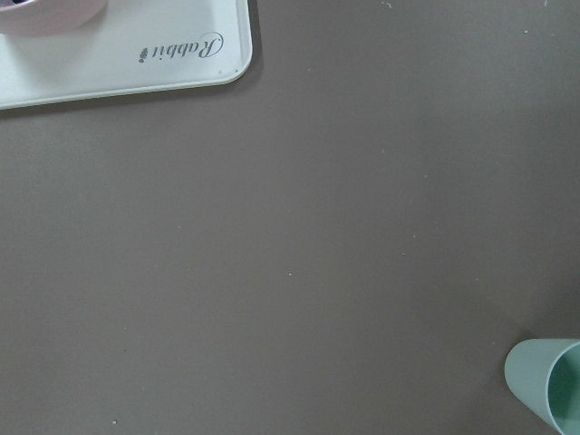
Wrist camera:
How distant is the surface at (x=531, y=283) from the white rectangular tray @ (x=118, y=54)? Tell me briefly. I get 46.1 cm.
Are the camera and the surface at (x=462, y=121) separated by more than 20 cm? Yes.
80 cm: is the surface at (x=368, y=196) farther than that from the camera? No.
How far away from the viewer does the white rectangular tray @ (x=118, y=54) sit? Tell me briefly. Maybe 43.0 cm.
